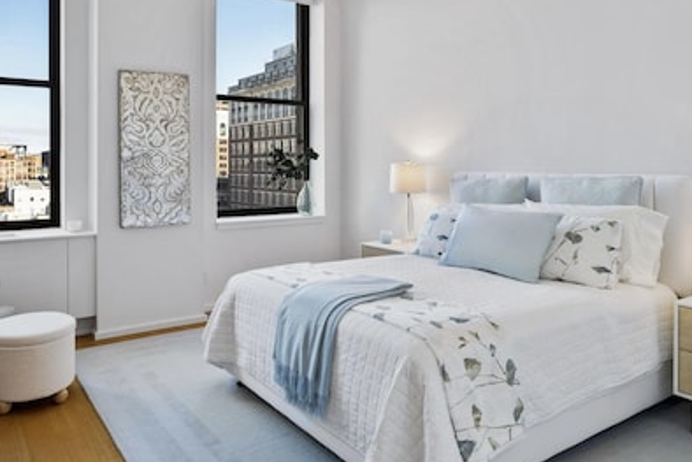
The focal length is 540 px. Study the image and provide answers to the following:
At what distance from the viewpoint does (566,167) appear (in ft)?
11.7

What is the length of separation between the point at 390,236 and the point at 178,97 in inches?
77.4

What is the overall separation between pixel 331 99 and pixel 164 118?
1.80 m

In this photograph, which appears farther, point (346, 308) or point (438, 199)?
point (438, 199)

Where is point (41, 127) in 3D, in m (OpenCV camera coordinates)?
(-2.28, -0.77, 3.77)

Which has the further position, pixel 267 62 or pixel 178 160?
pixel 267 62

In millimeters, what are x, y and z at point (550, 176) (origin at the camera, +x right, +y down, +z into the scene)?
(1237, -349, 3502)

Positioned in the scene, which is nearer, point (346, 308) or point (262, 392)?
point (346, 308)

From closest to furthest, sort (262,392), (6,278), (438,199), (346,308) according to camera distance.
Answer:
1. (346,308)
2. (262,392)
3. (6,278)
4. (438,199)

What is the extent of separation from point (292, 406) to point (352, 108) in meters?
3.24

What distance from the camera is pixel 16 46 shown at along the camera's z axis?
3.61 metres

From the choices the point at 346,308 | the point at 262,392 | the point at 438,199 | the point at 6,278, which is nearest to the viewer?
the point at 346,308

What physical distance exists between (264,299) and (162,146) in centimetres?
182

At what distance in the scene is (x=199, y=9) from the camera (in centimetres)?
396

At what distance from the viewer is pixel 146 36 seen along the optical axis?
3741mm

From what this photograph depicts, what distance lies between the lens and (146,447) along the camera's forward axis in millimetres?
2396

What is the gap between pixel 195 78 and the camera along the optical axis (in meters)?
4.02

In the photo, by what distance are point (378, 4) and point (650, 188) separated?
2.71 m

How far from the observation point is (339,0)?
5091 millimetres

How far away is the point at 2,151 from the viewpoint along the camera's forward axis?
3.61 meters

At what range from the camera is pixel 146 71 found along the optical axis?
12.3 ft

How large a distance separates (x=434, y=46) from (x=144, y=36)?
2226mm

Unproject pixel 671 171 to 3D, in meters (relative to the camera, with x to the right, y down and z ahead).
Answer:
(1.74, -0.34, 3.15)
